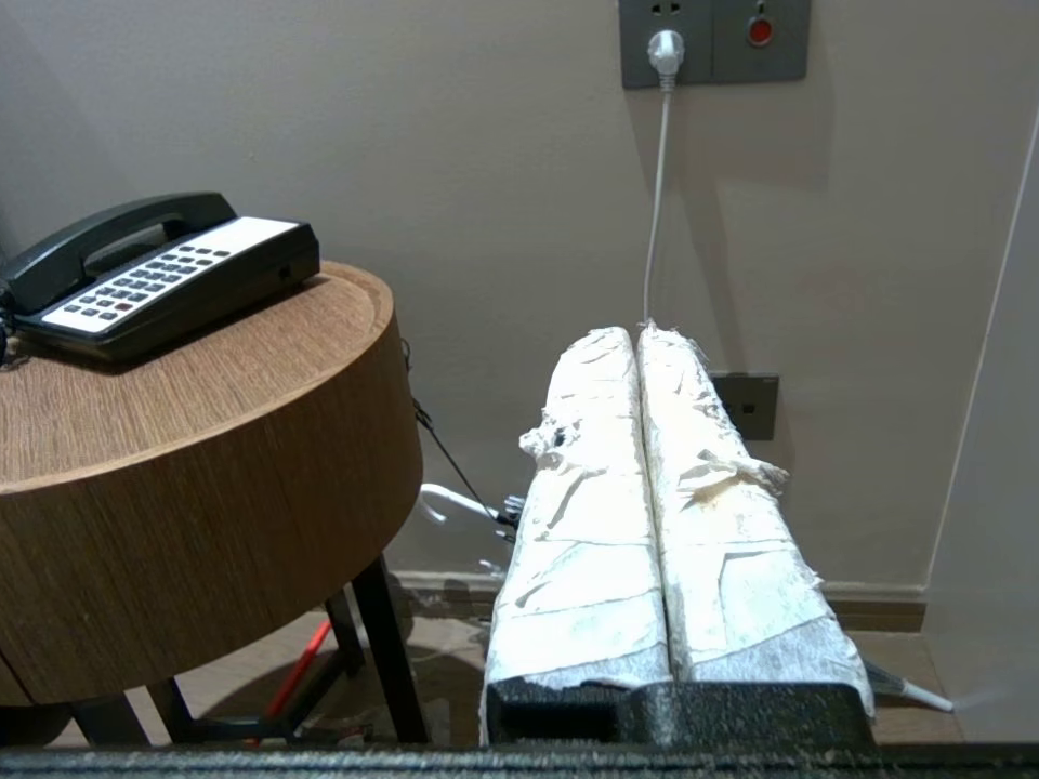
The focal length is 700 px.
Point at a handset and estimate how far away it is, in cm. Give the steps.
Position in the image: (48, 274)
Endpoints: (7, 289), (213, 192)
Span in pixels = √((213 - 7)² + (289 - 192)²) = 228 px
Actual span ≈ 18.5 cm
Distance from the camera = focal length · actual span / span in pixels = 700 · 18.5 / 228 = 56.8 cm
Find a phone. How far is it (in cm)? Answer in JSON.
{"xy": [106, 295], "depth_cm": 52.7}
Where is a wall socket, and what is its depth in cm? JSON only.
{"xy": [746, 391], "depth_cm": 81.1}
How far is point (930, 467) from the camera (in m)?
0.844
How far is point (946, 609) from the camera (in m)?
0.875
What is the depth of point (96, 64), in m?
0.699
